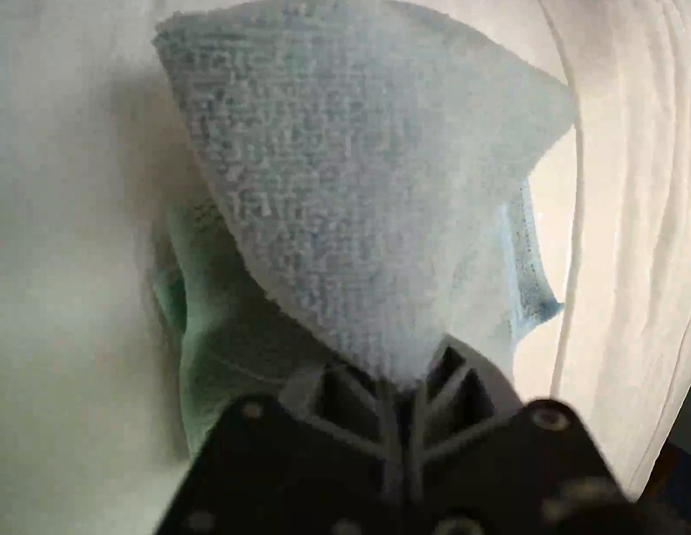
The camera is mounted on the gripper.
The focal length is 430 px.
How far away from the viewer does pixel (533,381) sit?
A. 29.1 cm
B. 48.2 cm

A

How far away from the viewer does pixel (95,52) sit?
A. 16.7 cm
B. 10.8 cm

B

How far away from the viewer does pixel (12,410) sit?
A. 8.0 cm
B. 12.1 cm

B

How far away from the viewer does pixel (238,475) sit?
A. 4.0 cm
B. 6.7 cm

B

